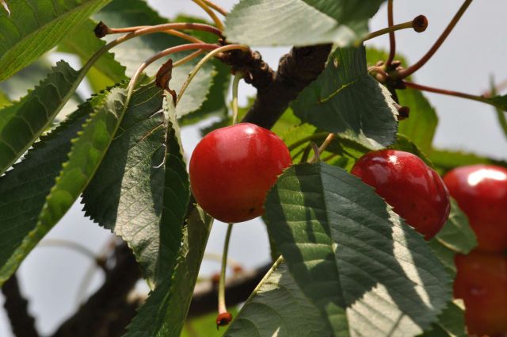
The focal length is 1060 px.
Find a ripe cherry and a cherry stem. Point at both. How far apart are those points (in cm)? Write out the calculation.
Ripe cherry: at (237, 170), depth ≈ 22.5 cm
Cherry stem: at (165, 32), depth ≈ 28.3 cm
Gap in the image plane ≈ 4.2 cm
Depth gap = 28.3 - 22.5 = 5.8 cm
Total distance = sqrt(gap in the image plane^2 + depth gap^2) = sqrt(4.2^2 + 5.8^2) = 7.2 cm
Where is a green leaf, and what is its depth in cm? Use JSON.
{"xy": [133, 180], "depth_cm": 21.9}
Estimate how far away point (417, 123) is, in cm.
33.9
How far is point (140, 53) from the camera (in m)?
0.297
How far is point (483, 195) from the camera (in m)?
0.327
